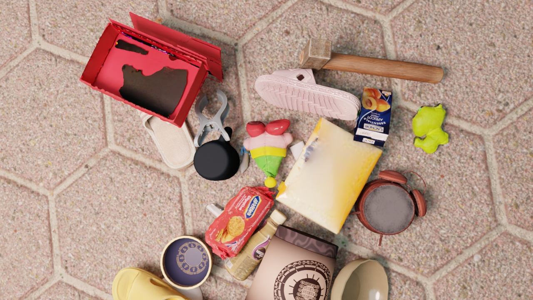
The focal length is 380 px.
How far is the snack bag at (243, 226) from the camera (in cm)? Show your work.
Opposite edges: (264, 186), (215, 254)
Real size ≈ 17.6 cm
Size in the image = √((264 − 215)² + (254 − 186)²) = 84 px
Depth = focal length × real size ÷ size in the image = 380 × 17.6 ÷ 84 = 79.6 cm
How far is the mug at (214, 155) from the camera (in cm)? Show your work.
Opposite edges: (193, 159), (240, 159)
Real size ≈ 10.1 cm
Size in the image = 240 − 193 = 47 px
Depth = focal length × real size ÷ size in the image = 380 × 10.1 ÷ 47 = 81.7 cm
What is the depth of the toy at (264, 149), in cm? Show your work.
Opposite edges: (271, 121), (271, 188)
Real size ≈ 14.4 cm
Size in the image = 188 − 121 = 67 px
Depth = focal length × real size ÷ size in the image = 380 × 14.4 ÷ 67 = 81.7 cm
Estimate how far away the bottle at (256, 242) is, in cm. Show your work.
Opposite edges: (286, 217), (230, 274)
Real size ≈ 17.3 cm
Size in the image = √((286 − 230)² + (274 − 217)²) = 80 px
Depth = focal length × real size ÷ size in the image = 380 × 17.3 ÷ 80 = 82.2 cm
